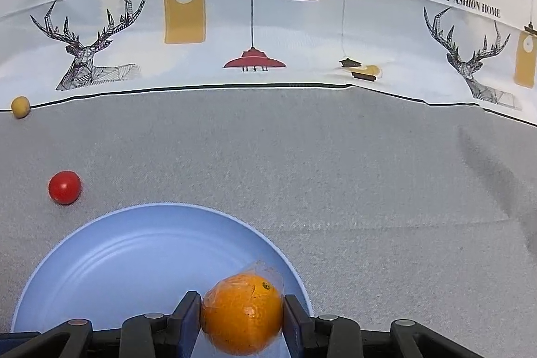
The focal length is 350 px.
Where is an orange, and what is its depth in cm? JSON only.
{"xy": [241, 311], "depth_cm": 12.5}
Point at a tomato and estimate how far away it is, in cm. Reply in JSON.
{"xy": [63, 186], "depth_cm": 27.8}
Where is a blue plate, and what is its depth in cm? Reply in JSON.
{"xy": [133, 261], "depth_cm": 24.7}
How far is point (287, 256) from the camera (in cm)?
26.0
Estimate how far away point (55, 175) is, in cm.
28.3
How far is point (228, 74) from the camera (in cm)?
41.0
